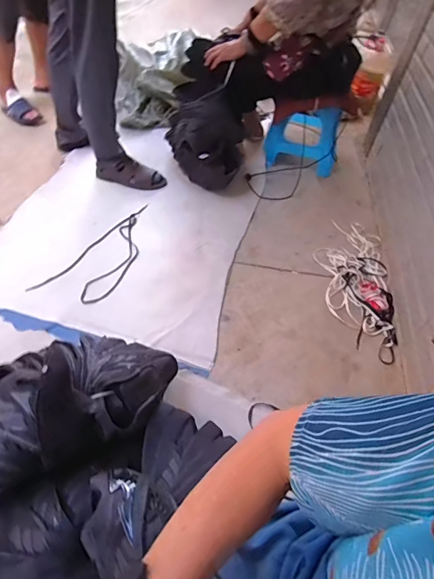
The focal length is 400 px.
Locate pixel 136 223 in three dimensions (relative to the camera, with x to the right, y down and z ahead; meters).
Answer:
(-0.283, -0.231, 1.416)

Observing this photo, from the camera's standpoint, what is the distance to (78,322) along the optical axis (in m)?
1.094

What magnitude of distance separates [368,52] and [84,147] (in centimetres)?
164.7

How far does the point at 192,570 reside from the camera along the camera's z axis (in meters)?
0.296

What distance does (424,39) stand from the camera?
155.5 centimetres

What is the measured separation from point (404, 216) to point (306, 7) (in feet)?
2.561

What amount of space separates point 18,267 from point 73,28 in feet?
2.467

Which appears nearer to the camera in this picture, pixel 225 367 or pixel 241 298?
pixel 225 367

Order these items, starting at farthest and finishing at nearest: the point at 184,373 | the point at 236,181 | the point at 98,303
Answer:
1. the point at 236,181
2. the point at 98,303
3. the point at 184,373

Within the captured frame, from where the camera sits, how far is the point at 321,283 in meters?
1.313

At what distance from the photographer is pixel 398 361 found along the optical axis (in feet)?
3.683

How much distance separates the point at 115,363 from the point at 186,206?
85.9cm

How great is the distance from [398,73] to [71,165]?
1453 mm

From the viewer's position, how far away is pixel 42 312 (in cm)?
111.8

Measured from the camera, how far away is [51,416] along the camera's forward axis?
0.632 meters

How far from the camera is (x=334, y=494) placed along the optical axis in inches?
10.88

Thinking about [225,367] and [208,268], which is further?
[208,268]

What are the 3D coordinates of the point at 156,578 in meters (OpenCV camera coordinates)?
(-0.044, 0.211, 0.292)

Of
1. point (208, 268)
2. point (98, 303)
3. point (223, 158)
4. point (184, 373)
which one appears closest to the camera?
point (184, 373)

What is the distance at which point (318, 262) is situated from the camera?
1.399 m

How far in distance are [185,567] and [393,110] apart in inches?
74.33

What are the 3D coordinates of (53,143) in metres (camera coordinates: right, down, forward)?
(-0.700, -0.628, 1.735)

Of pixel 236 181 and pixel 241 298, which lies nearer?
pixel 241 298
